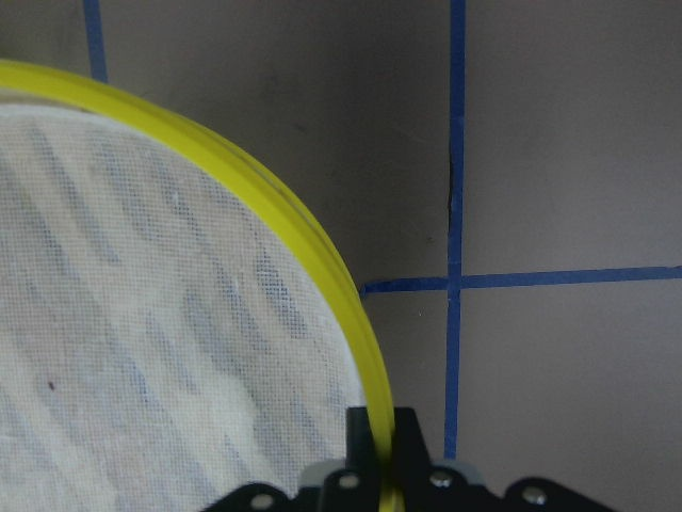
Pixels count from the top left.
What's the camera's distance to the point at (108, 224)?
15.7 centimeters
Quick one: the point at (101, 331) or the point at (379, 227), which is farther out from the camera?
The point at (379, 227)
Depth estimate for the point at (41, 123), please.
14.6 centimeters
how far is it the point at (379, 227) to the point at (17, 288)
23.5 centimeters
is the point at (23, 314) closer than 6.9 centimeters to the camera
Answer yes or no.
No
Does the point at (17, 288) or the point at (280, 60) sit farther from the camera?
The point at (280, 60)
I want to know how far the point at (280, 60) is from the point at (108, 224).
20.8 centimeters
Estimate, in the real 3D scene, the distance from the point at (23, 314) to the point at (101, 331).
2.5 centimeters
